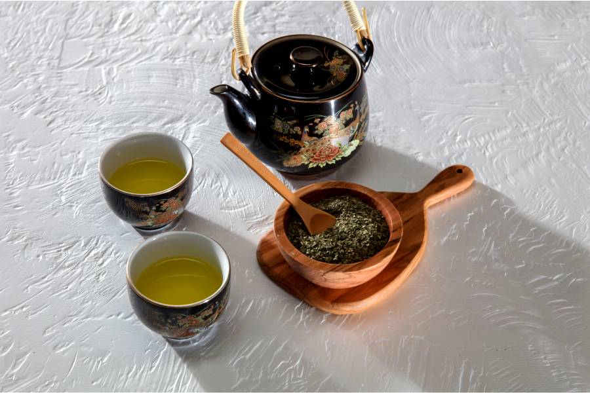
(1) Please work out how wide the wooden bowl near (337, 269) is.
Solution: 10.0 centimetres
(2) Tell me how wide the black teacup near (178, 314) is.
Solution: 7.8 centimetres
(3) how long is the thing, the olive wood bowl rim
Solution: 10.6 centimetres
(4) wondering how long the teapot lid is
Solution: 9.4 centimetres
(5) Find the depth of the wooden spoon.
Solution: 86.7 centimetres
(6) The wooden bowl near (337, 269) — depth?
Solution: 82.0 centimetres
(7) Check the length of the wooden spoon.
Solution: 11.7 centimetres
